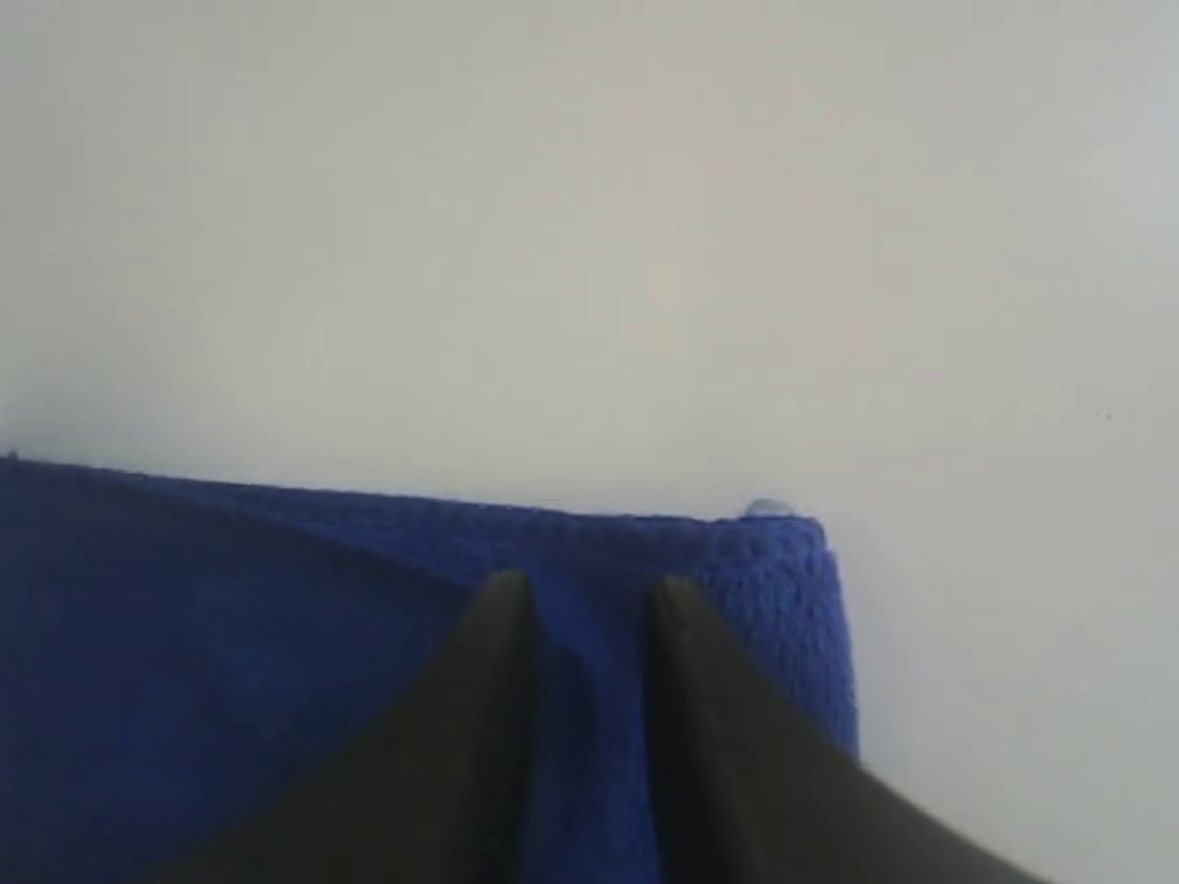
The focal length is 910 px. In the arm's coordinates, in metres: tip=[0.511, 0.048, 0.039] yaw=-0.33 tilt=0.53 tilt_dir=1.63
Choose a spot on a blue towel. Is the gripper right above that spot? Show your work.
Blue towel: pixel (203, 634)
Going straight down, the gripper lands at: (604, 628)
Gap right in the image: about -0.068 m
Gap up in the image: about -0.004 m
Image right, in the arm's axes = (cos(yaw), sin(yaw)) = (cos(-0.33), sin(-0.33)) = (0.946, -0.324)
Image up, in the arm's axes = (-sin(yaw), cos(yaw)) = (0.324, 0.946)
Move = gap right * image right + gap up * image up = -0.068 * (0.946, -0.324) + (-0.004) * (0.324, 0.946) = (-0.066, 0.018) m
New position = tip + move = (0.511, 0.048) + (-0.066, 0.018) = (0.445, 0.066) m
Length of the move = sqrt((-0.066)^2 + 0.018^2) = 0.068 m
Lined up (within 0.02 m)? 0.068 >= 0.02, so no
